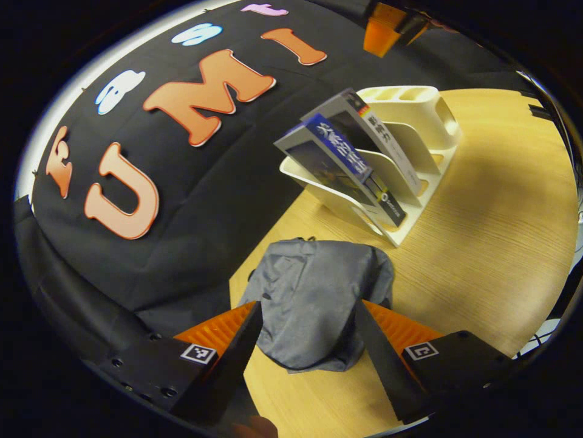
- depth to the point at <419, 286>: 22.2 centimetres.
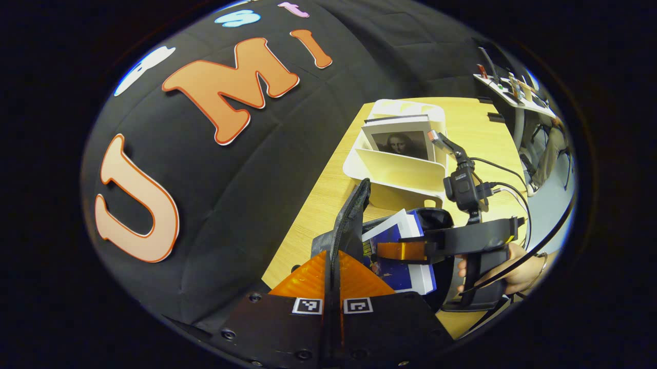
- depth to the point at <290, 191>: 59.1 centimetres.
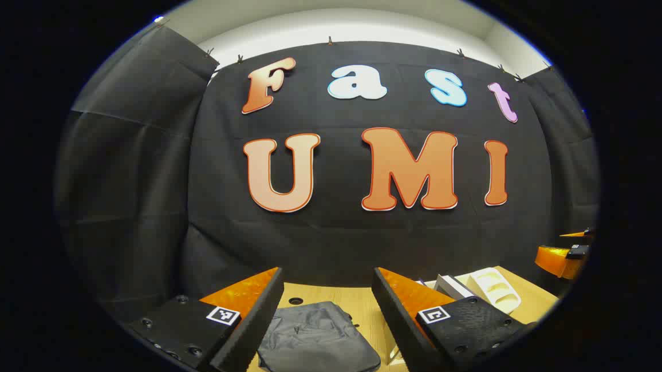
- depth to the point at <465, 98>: 51.5 centimetres.
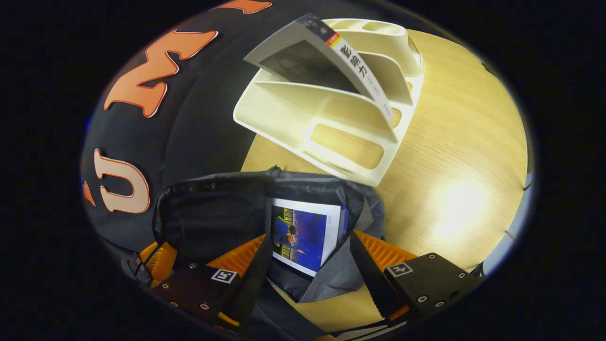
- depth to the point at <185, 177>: 40.9 centimetres.
